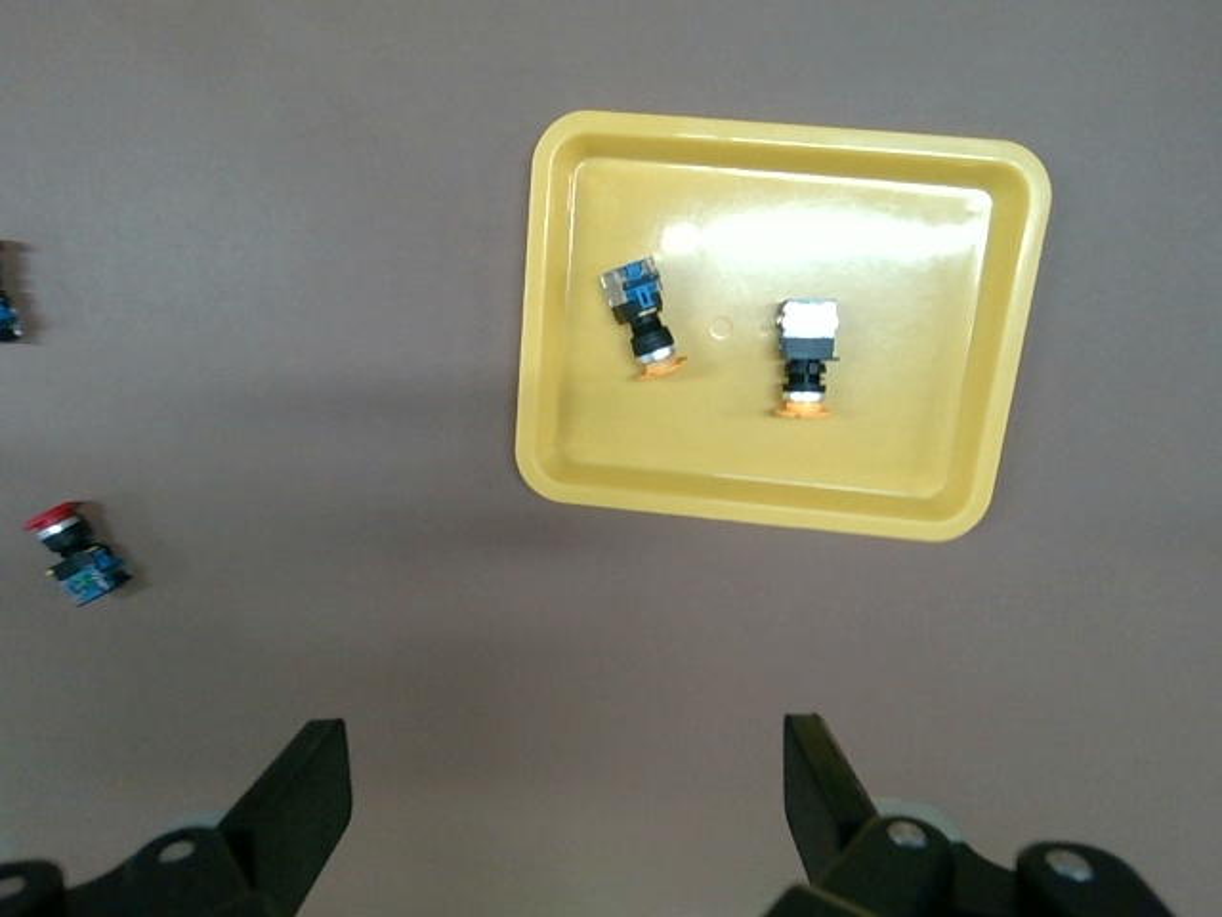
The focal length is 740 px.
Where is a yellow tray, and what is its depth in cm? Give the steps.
Location: (919, 230)
Opposite edges: (526, 307), (1021, 344)
Size in the image = sqrt((1021 - 526)^2 + (344 - 307)^2) = 496 px
Real size ≈ 33.0 cm
Distance from the camera = focal length * real size / size in the image = 740 * 33.0 / 496 = 49.2 cm
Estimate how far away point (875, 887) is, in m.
0.093
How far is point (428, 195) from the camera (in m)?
0.520
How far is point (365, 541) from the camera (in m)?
0.580
